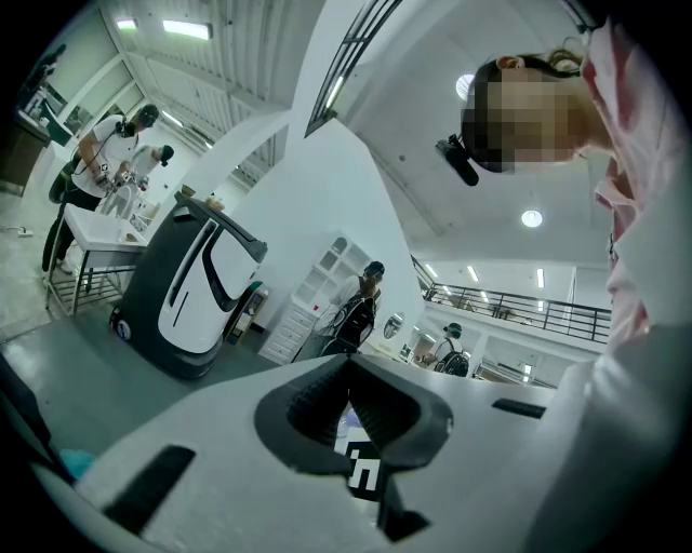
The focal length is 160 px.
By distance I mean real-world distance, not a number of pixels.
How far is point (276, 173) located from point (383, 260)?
219.7 cm

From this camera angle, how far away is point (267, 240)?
6.705 feet

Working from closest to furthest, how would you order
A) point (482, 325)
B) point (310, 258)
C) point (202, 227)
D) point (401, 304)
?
point (202, 227) < point (310, 258) < point (401, 304) < point (482, 325)

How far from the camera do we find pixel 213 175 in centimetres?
100.6

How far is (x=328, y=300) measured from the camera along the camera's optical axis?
2275 mm

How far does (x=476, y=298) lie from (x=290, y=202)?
642.4 cm

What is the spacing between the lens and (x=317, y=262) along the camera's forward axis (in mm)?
2140

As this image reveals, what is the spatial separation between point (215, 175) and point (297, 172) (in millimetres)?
1350

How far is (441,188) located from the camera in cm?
473.2

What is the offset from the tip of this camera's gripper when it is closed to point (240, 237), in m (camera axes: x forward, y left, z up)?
(0.725, 0.613, 0.270)

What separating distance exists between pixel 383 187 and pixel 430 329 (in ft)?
17.624

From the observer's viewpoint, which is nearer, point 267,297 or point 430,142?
point 267,297

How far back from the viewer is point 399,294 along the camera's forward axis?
3017 millimetres

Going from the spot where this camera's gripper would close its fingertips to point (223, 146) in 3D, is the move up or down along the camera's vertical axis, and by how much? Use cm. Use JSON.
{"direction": "up", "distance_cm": 117.3}

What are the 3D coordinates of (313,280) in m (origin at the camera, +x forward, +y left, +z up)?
(2.163, 0.435, -0.078)

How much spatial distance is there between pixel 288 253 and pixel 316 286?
60.3 centimetres

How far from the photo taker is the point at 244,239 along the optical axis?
0.857m

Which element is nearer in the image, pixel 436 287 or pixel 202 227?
pixel 202 227

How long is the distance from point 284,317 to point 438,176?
19.304 ft

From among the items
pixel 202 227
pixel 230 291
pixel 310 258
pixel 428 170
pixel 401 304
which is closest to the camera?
pixel 202 227

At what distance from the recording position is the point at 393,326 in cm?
302.3

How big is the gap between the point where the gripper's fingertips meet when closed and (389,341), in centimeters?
330.3

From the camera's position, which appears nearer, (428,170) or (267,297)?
(267,297)

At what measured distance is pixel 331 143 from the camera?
2297mm

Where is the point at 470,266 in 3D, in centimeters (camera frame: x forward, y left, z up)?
(611.9, -550.7, 36.2)

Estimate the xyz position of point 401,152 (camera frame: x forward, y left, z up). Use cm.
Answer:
(446.9, -185.1, 401.5)

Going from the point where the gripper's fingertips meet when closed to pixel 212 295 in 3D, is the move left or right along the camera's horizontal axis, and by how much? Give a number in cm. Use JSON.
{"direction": "left", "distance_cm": 75.7}
